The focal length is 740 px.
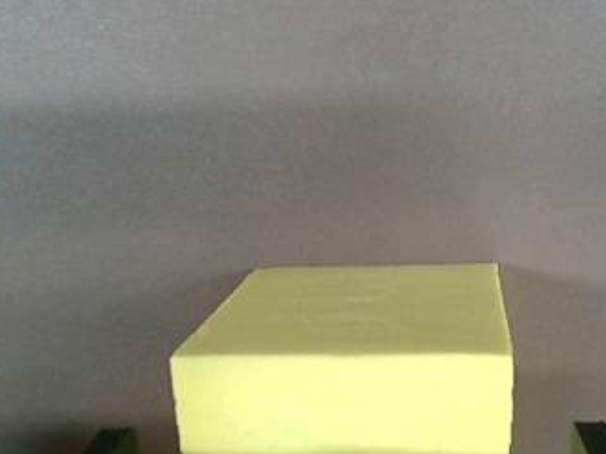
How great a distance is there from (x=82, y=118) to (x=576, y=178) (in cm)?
12.7

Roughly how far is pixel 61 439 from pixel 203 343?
3.92 inches

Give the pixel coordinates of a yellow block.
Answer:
(349,434)

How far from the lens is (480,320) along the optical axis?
0.142 m

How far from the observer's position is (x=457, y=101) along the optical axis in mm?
175

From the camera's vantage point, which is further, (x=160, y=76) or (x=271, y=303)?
(x=160, y=76)

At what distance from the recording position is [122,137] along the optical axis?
0.196 metres

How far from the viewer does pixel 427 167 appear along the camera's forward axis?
0.590 feet

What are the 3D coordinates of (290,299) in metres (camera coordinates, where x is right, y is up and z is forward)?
(-0.002, -0.016, 0.165)

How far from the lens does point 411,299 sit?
0.516 feet

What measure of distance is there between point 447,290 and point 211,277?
0.067 m

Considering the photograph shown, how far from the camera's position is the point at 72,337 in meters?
0.212

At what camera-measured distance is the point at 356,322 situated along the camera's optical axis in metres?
0.146

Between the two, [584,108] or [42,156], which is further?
[42,156]

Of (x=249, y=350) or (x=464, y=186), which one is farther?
(x=464, y=186)

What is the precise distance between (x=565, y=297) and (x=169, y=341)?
105 millimetres

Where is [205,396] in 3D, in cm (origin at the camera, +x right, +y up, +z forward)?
(-1.7, -3.0, 13.6)

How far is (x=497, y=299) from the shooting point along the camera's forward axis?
0.154 metres
